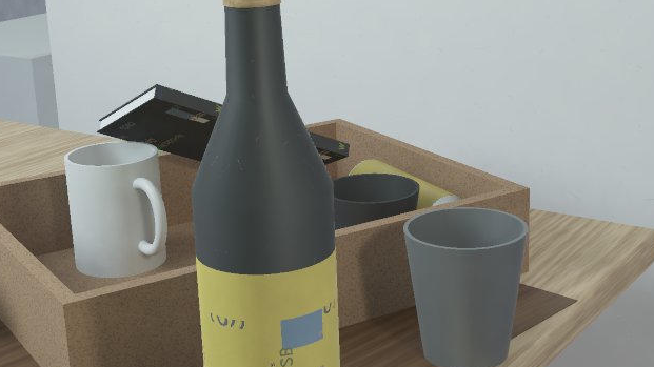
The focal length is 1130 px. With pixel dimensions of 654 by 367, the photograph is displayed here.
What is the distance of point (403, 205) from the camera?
91.4cm

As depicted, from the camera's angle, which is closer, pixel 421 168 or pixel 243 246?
pixel 243 246

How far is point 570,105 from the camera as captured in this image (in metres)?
1.197

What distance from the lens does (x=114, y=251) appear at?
968mm

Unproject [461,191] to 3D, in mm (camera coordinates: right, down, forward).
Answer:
(120, 7, 1000)

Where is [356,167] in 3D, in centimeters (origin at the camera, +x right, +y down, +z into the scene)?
(2.8, -1.5, 106.1)

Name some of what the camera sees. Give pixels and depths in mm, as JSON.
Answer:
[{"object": "cup", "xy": [466, 283], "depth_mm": 760}, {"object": "mug", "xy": [116, 208], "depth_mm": 957}, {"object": "bottle", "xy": [264, 233], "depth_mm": 573}]

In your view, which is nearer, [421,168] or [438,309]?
[438,309]

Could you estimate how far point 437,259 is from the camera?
0.760 meters

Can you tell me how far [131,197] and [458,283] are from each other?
32.7 centimetres

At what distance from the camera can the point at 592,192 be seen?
47.66 inches

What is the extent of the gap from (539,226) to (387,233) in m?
0.251

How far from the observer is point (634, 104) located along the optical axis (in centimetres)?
115.6

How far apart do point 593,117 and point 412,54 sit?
226 millimetres

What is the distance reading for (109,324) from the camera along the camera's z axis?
30.07 inches

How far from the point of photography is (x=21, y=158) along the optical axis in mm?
1360

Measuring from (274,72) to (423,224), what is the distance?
10.96 inches
